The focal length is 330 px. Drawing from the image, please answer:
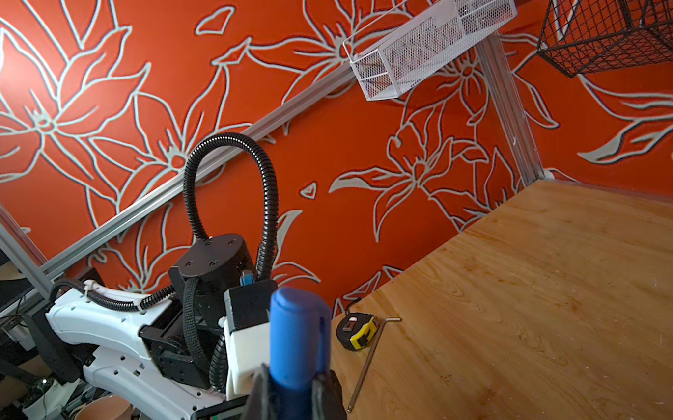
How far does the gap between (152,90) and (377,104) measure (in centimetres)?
46.3

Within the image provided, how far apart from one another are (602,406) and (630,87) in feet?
1.527

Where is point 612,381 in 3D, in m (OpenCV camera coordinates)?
(0.310, 0.183, 0.431)

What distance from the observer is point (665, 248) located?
21.44 inches

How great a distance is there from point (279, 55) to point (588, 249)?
0.632 metres

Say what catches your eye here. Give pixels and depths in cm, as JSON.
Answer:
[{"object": "hex key", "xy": [367, 364], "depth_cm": 60.1}, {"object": "blue pen cap", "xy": [299, 334], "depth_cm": 8.1}, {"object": "yellow-and-black tape measure", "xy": [355, 330], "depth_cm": 64.2}]

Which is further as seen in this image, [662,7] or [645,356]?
[662,7]

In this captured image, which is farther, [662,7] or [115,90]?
[115,90]

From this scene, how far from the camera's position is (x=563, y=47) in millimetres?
447

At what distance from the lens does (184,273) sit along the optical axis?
24.7cm

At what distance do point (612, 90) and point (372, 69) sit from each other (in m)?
0.401

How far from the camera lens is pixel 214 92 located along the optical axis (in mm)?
629

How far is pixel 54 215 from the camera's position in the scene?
1.921ft

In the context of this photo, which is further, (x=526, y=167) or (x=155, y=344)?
(x=526, y=167)

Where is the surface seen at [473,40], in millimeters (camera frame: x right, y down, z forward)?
(232, -279, 608)

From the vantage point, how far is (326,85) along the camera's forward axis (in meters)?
0.671

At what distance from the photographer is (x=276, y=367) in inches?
3.31

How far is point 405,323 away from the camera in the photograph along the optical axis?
64.8cm
